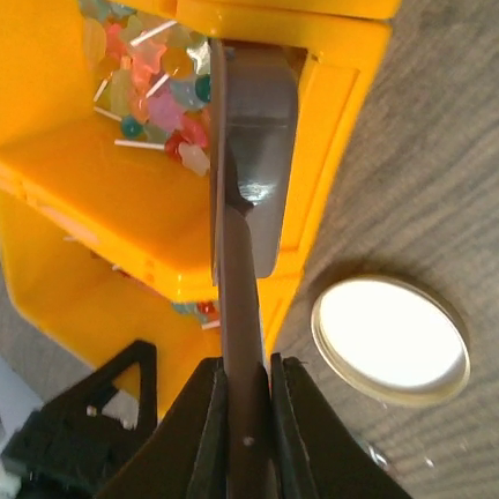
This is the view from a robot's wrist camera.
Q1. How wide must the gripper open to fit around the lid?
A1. 8.7 cm.

